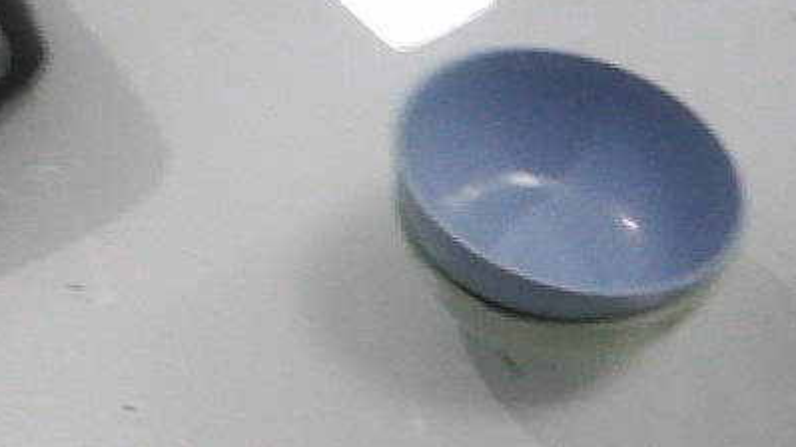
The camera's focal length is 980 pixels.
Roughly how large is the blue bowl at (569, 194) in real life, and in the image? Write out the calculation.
Real span ~ 13.3 cm
Edge pixels: (399, 184), (737, 184)
Span in the image = 737 - 399 = 338 px
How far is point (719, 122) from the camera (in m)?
0.483
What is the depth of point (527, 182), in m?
0.436
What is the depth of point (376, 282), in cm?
44.5
